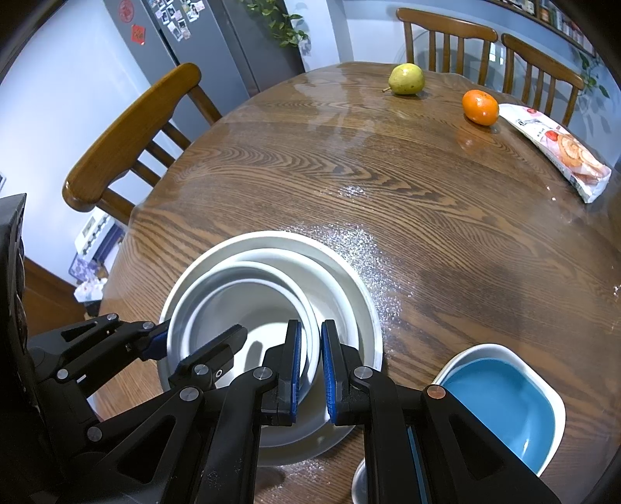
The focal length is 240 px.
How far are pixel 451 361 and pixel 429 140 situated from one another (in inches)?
9.89

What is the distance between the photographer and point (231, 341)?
0.123m

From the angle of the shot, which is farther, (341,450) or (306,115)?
(306,115)

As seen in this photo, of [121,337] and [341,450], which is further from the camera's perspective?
[341,450]

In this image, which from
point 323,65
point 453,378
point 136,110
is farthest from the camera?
point 323,65

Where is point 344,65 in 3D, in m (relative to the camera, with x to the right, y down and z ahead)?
(0.084, -0.462, 0.406)

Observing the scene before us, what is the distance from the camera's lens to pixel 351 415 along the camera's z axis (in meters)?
0.064

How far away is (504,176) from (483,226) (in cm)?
9.6

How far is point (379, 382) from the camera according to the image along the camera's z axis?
73 mm

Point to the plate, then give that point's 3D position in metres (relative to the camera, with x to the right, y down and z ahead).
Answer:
[349,287], at (0.022, 0.012, 0.126)

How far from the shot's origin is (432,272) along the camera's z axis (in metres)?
0.174

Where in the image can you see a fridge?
[202, 39]

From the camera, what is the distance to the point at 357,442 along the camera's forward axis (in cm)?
13.1

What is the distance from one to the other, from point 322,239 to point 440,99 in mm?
338

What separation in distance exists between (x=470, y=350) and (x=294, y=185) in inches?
8.76

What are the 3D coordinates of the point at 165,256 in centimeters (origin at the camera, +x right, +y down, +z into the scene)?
(-16.8, -1.0, 24.6)

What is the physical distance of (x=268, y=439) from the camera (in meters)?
0.100

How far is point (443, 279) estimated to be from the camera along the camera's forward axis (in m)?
0.169

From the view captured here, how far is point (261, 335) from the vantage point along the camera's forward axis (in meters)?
0.157
